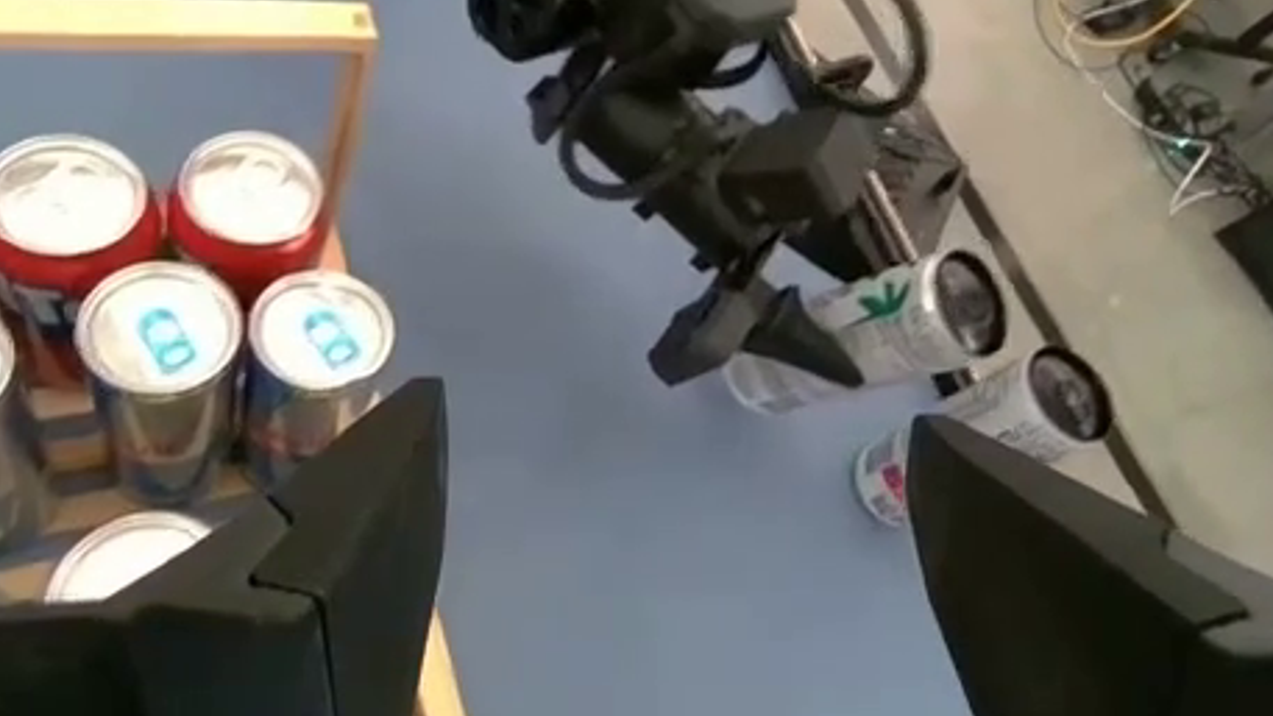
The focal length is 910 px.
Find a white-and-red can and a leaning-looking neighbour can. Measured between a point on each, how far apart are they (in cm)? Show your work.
White-and-red can: pixel (65, 224), depth ≈ 33.6 cm
Leaning-looking neighbour can: pixel (157, 332), depth ≈ 31.8 cm
Difference across the image ≈ 6.0 cm
Depth difference = 33.6 - 31.8 = 1.8 cm
Distance = √(difference across the image² + depth difference²) = √(6.0² + 1.8²) = 6.3 cm
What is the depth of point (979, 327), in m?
0.434
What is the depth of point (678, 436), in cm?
56.3
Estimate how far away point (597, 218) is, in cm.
62.5
